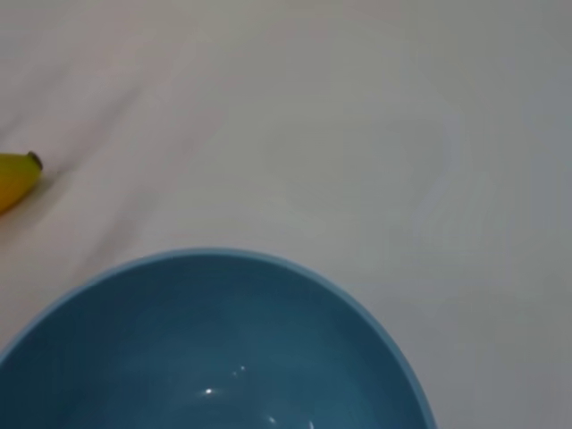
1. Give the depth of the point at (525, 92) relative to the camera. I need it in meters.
0.313 m
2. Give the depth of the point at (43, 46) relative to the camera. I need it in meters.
0.424 m
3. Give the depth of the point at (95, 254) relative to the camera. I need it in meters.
0.296 m
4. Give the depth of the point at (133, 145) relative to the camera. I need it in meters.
0.342 m
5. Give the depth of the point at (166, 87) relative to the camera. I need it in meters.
0.371 m
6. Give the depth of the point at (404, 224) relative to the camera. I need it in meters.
0.274 m
